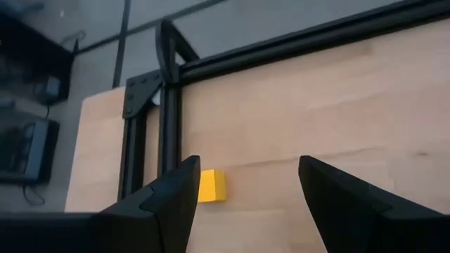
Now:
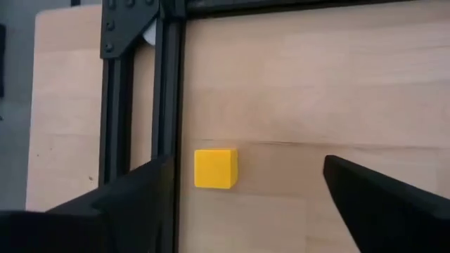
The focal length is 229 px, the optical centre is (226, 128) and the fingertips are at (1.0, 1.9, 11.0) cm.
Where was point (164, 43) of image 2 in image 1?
[165, 103]
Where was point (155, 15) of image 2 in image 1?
[159, 84]
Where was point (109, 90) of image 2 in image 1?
[127, 140]
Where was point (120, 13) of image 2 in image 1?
[137, 87]
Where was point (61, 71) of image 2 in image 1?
[96, 135]
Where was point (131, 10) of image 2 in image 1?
[144, 84]
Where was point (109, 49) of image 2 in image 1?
[129, 112]
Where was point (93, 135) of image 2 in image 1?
[115, 179]
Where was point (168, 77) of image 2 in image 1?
[169, 125]
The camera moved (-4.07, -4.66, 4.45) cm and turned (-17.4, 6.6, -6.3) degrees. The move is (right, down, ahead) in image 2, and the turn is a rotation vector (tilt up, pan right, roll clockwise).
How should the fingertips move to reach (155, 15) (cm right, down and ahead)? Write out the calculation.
Match in image 1: (159, 84)
Lens distortion: small
Corrected for the turn = (159, 84) rotated by (17.4, -6.6, 6.3) degrees = (129, -10)
Parallax in x = 129 - 155 = -26 px
Pixels from centre = 129 - 226 = -97 px
Depth = (focal length · move right - pixels from centre · move ahead) / parallax = (229 · (-4.07) - (-97) · 4.45) / (-26) = (-932.03 - (-431.65)) / (-26) = -500.38 / (-26) = 19.2 cm
Right of the camera = (x - centre x) · depth / focal length = (155 - 226) · 19.2 / 229 = -6.0 cm
Down from the camera = (y - centre y) · depth / focal length = (15 - 128) · 19.2 / 229 = -9.5 cm
Offset = (right, down, depth) - fingertips = (-6.0, -9.5, 19.2) - (1.0, 1.9, 11.0) = (-7.0, -11.4, 8.2) cm
Between the fingers? no
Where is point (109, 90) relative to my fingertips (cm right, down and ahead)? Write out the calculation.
Match in image 1: (127, 140)
Lens distortion: small
Corrected for the turn = (127, 140) rotated by (17.4, -6.6, 6.3) degrees = (92, 54)
Parallax in y = 54 - 90 = -36 px
Pixels from centre = 54 - 128 = -74 px
Depth = (focal length · move down - pixels from centre · move ahead) / parallax = (229 · (-4.66) - (-74) · 4.45) / (-36) = (-1067.14 - (-329.3)) / (-36) = -737.84 / (-36) = 20.5 cm
Right of the camera ≈ -10.6 cm
Down from the camera ≈ -3.5 cm
Offset = (right, down, depth) - fingertips = (-10.6, -3.5, 20.5) - (1.0, 1.9, 11.0) = (-11.6, -5.4, 9.5) cm
Between the fingers? no
